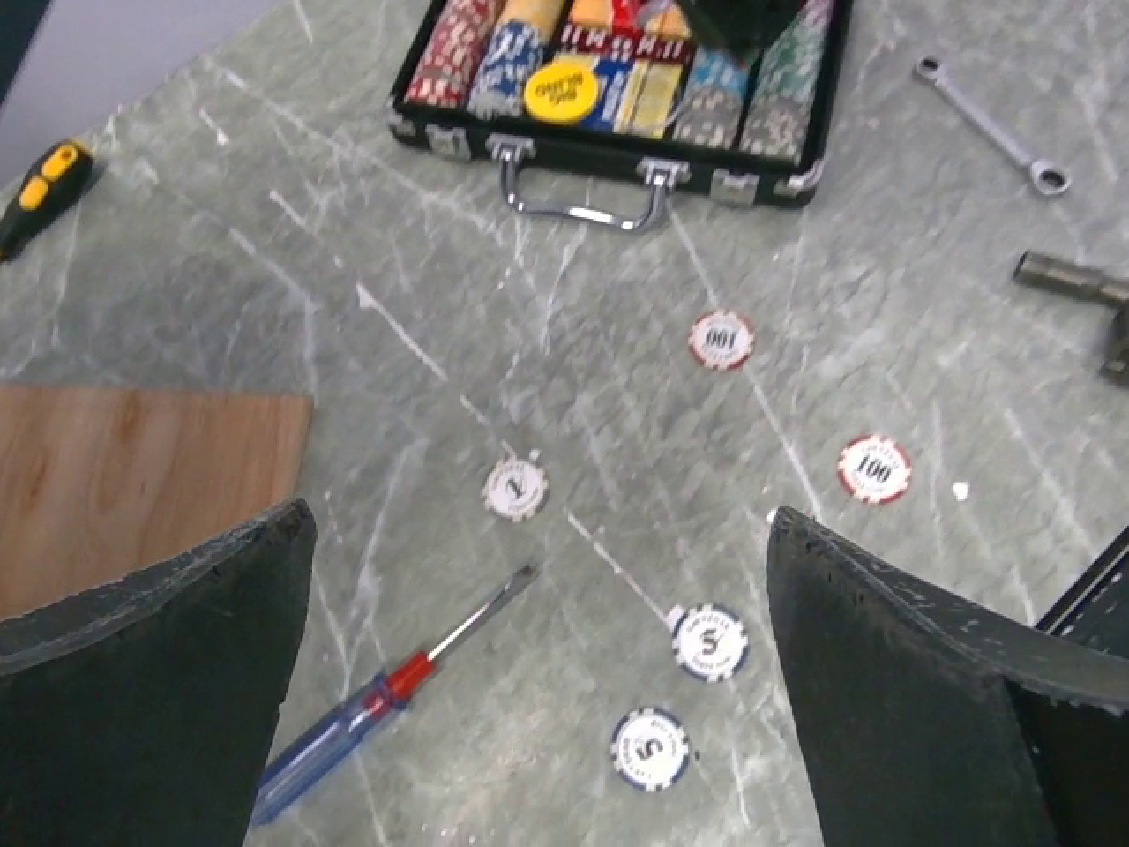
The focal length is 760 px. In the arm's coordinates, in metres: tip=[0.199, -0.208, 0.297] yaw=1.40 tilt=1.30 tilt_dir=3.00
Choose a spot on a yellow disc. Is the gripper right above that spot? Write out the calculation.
Yellow disc: at (560, 96)
Going straight down, the gripper lands at: (602, 672)
Gap right in the picture: about -0.024 m
Gap up in the picture: about 0.363 m
Picture right, in the arm's axes = (cos(yaw), sin(yaw)) = (cos(1.40), sin(1.40)) = (0.170, 0.985)
Picture up, in the arm's axes = (-sin(yaw), cos(yaw)) = (-0.985, 0.170)
Move = gap right * picture right + gap up * picture up = -0.024 * (0.170, 0.985) + 0.363 * (-0.985, 0.170) = (-0.362, 0.038) m
Target = tip + move = (0.199, -0.208) + (-0.362, 0.038) = (-0.163, -0.170) m
Length of the move = sqrt((-0.362)^2 + 0.038^2) = 0.364 m
Lined up (within 0.02 m)? 0.364 >= 0.02, so no
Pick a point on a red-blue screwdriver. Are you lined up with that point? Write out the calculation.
Red-blue screwdriver: at (332, 740)
Going straight down, the gripper lands at: (602, 672)
Gap right in the picture: about -0.141 m
Gap up in the picture: about -0.036 m
Picture right, in the arm's axes = (cos(yaw), sin(yaw)) = (cos(1.40), sin(1.40)) = (0.170, 0.985)
Picture up, in the arm's axes = (-sin(yaw), cos(yaw)) = (-0.985, 0.170)
Move = gap right * picture right + gap up * picture up = -0.141 * (0.170, 0.985) + (-0.036) * (-0.985, 0.170) = (0.011, -0.145) m
Target = tip + move = (0.199, -0.208) + (0.011, -0.145) = (0.210, -0.353) m
Length of the move = sqrt(0.011^2 + (-0.145)^2) = 0.145 m
Lined up (within 0.02 m)? 0.145 >= 0.02, so no
